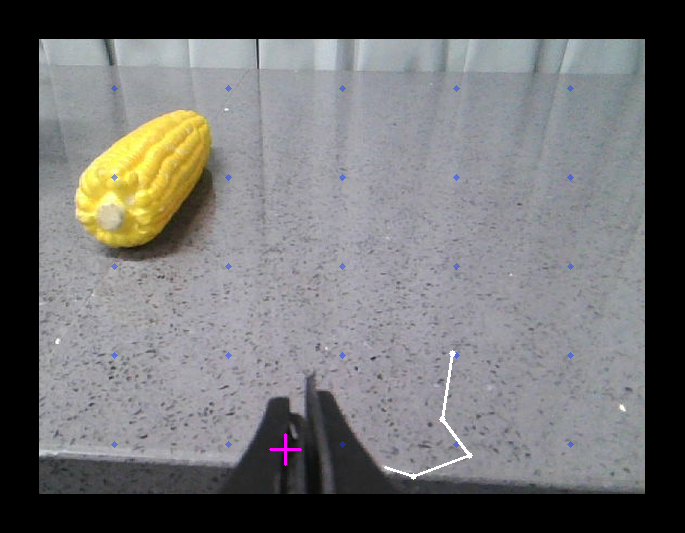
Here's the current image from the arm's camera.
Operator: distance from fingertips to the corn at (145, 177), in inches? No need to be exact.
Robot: Approximately 8 in
